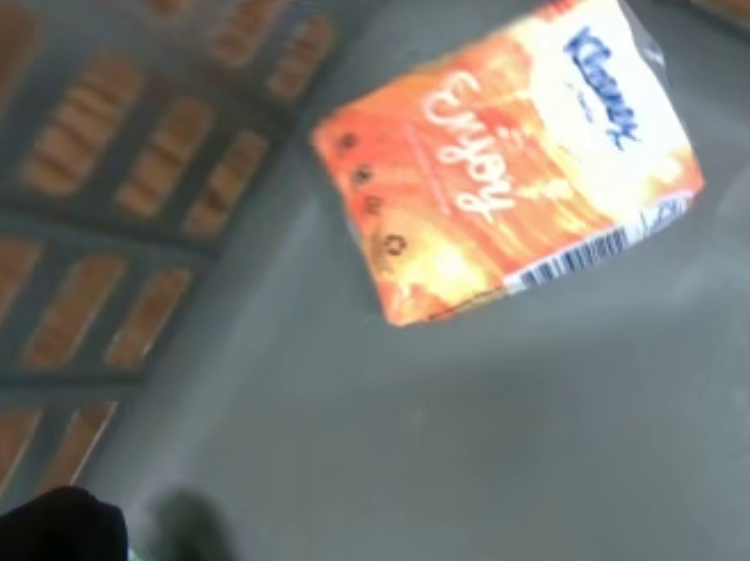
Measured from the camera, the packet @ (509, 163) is 0.162m away.
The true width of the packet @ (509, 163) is 0.075m.
